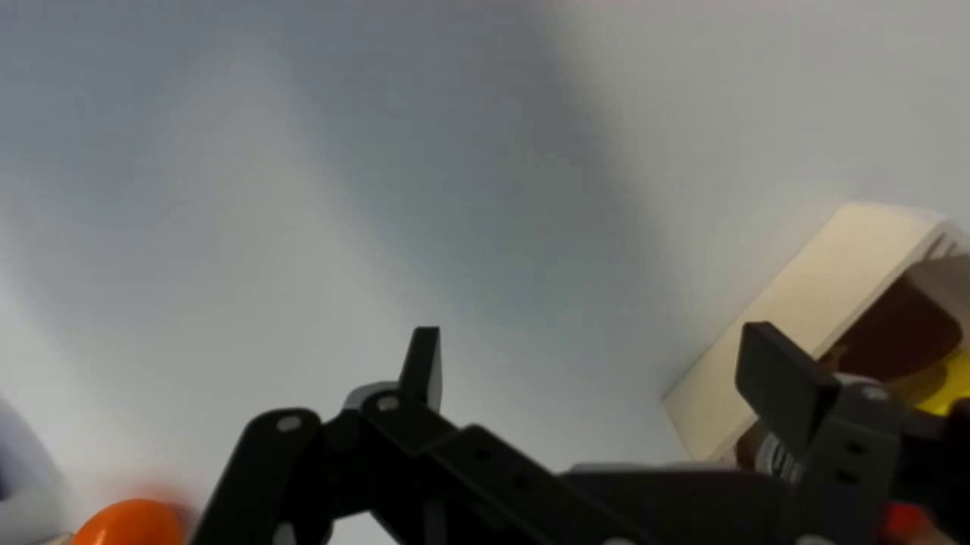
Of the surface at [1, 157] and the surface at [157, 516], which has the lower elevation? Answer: surface at [1, 157]
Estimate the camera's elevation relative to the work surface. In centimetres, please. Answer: 26.9
